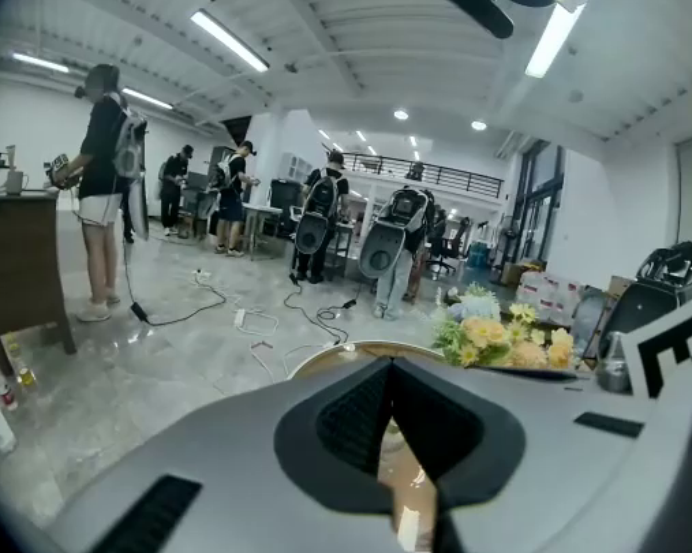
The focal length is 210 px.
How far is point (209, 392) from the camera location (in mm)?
809

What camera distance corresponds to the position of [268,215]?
9.866 ft

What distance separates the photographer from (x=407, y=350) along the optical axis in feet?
2.202

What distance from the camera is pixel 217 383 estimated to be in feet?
2.871

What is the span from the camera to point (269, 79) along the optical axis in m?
2.360

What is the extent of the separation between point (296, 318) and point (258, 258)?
173.9 cm

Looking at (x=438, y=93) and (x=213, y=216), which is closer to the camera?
(x=438, y=93)

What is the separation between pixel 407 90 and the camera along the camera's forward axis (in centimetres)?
203.8

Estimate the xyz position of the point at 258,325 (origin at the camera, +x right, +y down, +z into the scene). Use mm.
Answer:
(-610, 343, 1411)

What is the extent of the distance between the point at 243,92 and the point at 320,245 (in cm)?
308.5

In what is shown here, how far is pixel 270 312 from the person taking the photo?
1620 mm

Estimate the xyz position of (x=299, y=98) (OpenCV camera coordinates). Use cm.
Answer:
(-87.8, -284.9, 268.8)

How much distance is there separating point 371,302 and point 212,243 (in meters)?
2.844

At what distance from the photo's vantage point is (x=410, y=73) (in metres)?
1.700

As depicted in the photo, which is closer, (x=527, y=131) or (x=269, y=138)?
(x=527, y=131)

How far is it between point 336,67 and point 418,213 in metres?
2.106

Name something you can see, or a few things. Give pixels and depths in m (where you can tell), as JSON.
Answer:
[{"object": "wooden desk", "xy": [14, 271]}, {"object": "flowers", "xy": [498, 333], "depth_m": 0.222}]
